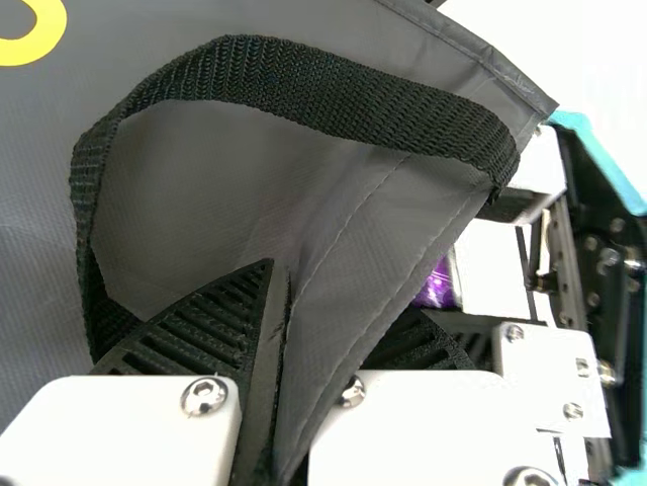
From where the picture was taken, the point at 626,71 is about 65 cm away.
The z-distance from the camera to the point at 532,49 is 54 cm.
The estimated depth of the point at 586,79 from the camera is 67 cm.
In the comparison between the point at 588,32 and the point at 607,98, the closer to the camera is the point at 588,32.
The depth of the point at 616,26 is 51 cm.
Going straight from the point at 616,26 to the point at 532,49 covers 10 cm.
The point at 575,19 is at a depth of 48 cm.
